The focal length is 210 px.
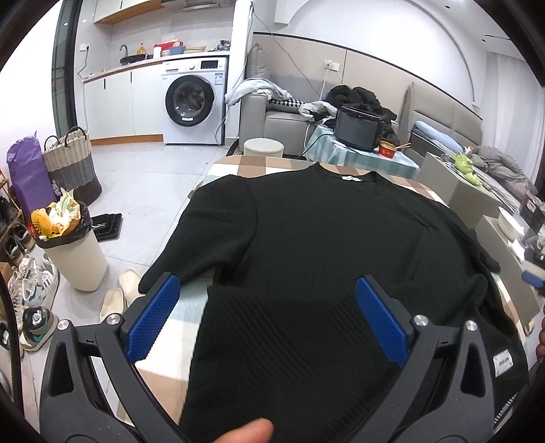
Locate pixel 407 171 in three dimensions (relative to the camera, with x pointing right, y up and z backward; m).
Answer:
(0.937, 0.294, -1.127)

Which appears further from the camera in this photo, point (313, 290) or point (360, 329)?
point (313, 290)

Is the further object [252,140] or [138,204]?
[252,140]

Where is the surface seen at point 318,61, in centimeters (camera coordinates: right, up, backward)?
(76.5, 215.0, -228.4)

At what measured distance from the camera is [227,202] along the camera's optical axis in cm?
42.8

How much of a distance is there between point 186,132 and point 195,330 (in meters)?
2.329

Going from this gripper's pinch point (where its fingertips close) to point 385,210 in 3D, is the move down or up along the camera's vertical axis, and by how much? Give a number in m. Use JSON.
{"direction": "up", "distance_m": 0.049}

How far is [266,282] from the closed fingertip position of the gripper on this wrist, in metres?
0.159

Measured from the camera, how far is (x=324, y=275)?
11.64 inches

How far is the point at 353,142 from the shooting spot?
3.937ft

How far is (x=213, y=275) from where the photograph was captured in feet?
1.012

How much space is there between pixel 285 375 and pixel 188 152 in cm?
222.1

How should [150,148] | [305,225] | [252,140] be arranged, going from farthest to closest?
[150,148], [252,140], [305,225]

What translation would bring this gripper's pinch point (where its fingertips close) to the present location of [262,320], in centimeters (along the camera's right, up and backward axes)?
(-0.1, -8.6, -9.7)

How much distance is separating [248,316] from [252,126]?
1882 mm

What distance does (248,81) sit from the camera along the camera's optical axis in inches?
64.45

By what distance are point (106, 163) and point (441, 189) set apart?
2.896 meters

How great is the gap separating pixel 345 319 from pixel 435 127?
12.959ft

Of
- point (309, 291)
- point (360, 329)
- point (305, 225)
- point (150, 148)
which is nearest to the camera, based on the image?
point (360, 329)

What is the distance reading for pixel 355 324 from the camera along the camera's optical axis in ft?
0.725

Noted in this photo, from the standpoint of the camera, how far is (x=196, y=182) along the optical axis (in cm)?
159.6

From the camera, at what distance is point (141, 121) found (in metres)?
2.157

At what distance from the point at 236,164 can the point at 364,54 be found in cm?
309.9

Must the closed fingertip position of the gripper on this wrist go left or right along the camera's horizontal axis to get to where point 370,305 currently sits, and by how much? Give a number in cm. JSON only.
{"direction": "right", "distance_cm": 5.4}

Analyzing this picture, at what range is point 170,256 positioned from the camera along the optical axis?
1.016 feet

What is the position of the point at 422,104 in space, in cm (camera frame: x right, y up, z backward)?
(264.8, 186.1, -239.3)

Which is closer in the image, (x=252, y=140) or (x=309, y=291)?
(x=309, y=291)
